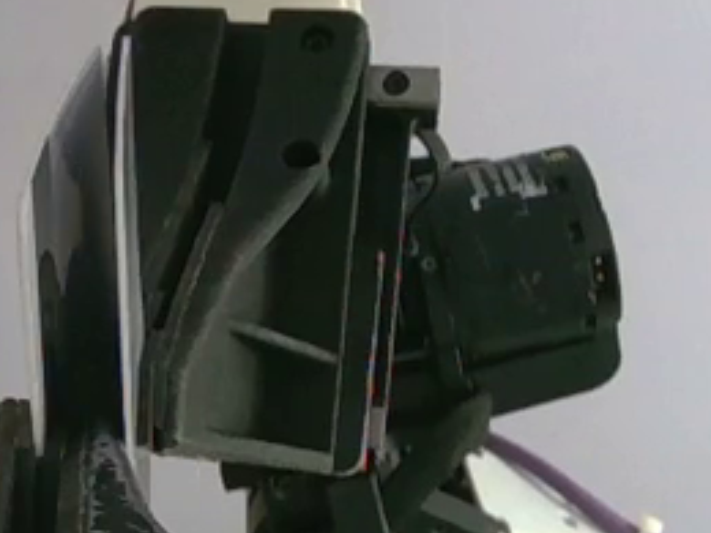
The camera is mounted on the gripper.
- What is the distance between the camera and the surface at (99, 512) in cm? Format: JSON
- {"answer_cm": 10.1}
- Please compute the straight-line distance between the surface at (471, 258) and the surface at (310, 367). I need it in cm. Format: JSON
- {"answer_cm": 10.3}
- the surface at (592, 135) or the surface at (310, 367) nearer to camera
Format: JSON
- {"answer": "surface at (310, 367)"}
